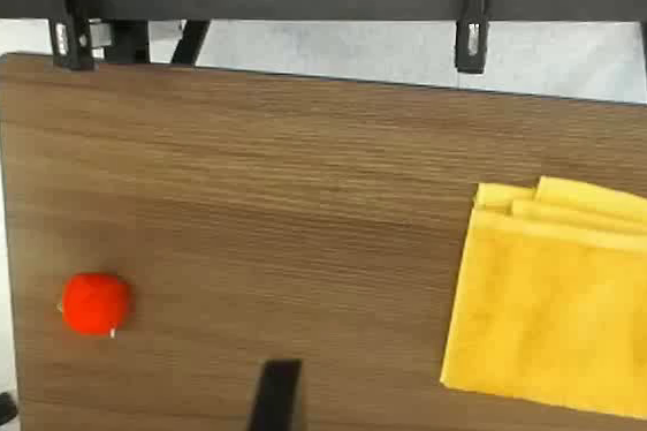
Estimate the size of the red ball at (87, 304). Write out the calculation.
True size ≈ 5.8 cm
Edges: (60, 304), (134, 304)
Size in pixels = 134 - 60 = 74 px
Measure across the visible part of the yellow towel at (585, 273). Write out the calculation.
True size ≈ 18.7 cm
Edges: (563, 407), (600, 186)
Size in pixels = √((600 - 563)² + (407 - 186)²) = 224 px
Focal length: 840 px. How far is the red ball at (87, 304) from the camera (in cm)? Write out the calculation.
Distance from the camera = focal length × true size / size in pixels = 840 × 5.8 / 74 = 65.8 cm
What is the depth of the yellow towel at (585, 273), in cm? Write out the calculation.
Distance from the camera = focal length × true size / size in pixels = 840 × 18.7 / 224 = 70.1 cm
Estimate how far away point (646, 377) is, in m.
0.69
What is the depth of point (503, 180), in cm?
65.8
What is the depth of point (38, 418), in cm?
77.5
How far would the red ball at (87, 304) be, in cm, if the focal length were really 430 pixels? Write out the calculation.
Distance from the camera = focal length × true size / size in pixels = 430 × 5.8 / 74 = 33.7 cm
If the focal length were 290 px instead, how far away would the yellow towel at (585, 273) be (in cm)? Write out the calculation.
Distance from the camera = focal length × true size / size in pixels = 290 × 18.7 / 224 = 24.2 cm
